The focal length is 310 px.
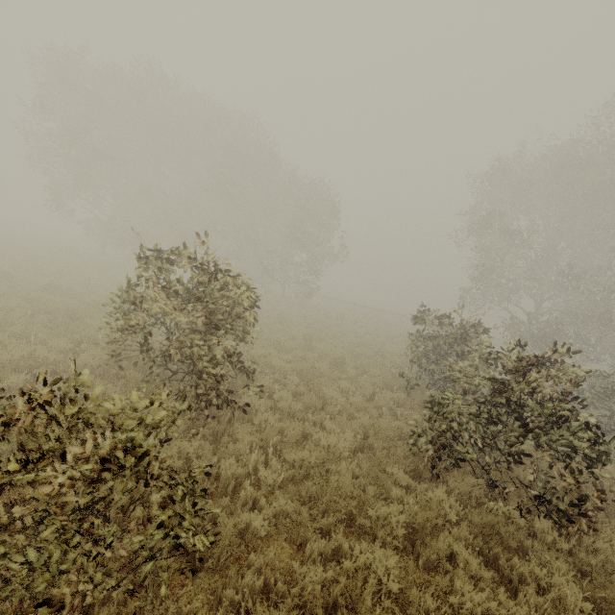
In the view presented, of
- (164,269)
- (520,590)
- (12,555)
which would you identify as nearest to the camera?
(12,555)

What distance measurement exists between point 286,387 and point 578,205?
23.4 m

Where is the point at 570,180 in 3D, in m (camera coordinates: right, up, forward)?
(17.04, 8.26, 19.94)

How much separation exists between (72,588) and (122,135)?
114 ft

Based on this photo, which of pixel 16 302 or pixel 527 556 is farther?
pixel 16 302

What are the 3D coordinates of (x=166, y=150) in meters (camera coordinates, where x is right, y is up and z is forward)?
(-12.60, 14.07, 27.53)

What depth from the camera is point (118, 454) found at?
214cm

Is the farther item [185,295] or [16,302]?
[16,302]

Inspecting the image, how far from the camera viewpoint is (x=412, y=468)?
6.37m

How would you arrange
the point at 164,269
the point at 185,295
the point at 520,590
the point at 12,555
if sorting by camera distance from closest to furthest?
1. the point at 12,555
2. the point at 520,590
3. the point at 164,269
4. the point at 185,295

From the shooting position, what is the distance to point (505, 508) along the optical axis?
5.32m

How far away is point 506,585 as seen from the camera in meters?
4.49

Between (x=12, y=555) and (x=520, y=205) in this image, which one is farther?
(x=520, y=205)

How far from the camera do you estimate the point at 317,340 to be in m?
16.3

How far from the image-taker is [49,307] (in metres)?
10.8

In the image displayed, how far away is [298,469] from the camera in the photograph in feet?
18.2

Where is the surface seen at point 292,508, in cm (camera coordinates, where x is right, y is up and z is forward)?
(-22, -303, 462)

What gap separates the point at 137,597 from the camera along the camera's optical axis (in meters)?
3.30

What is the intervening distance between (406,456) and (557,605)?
2.87 metres

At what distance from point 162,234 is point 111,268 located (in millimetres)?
7223

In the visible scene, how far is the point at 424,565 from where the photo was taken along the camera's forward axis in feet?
14.6

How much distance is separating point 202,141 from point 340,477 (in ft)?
101
